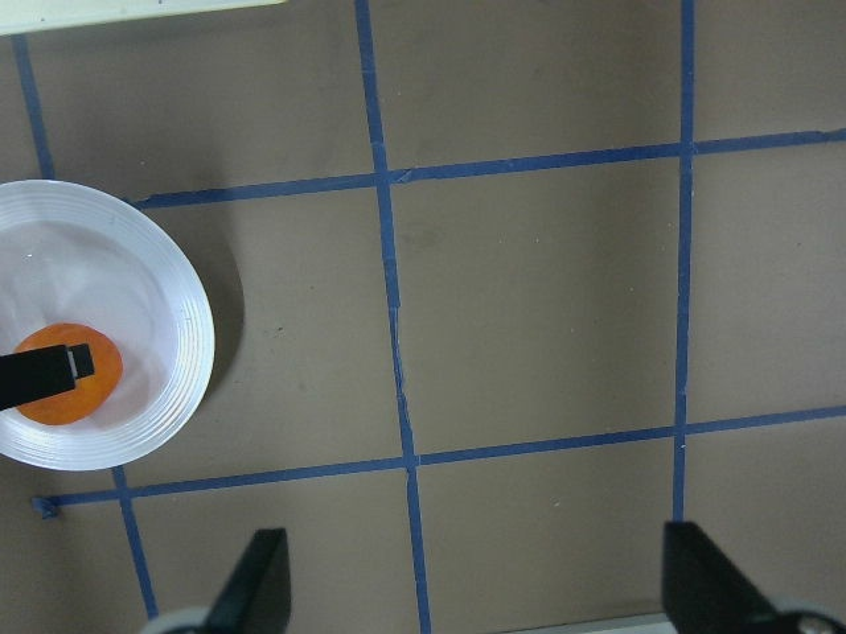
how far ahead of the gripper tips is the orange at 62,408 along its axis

Approx. 26.4 centimeters.

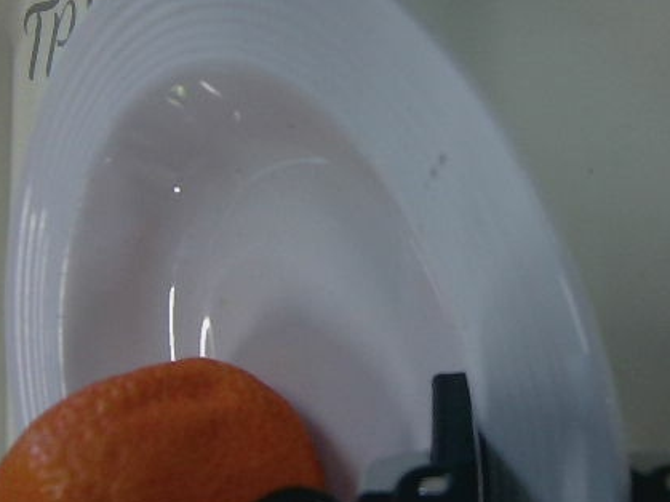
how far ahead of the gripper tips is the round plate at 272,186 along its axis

Approx. 3.4 centimeters.

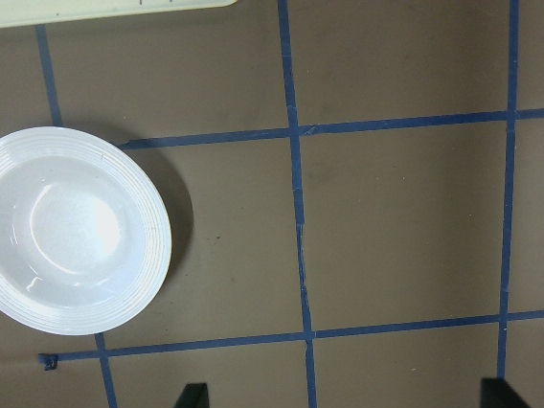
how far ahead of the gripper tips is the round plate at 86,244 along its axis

Approx. 32.9 centimeters.

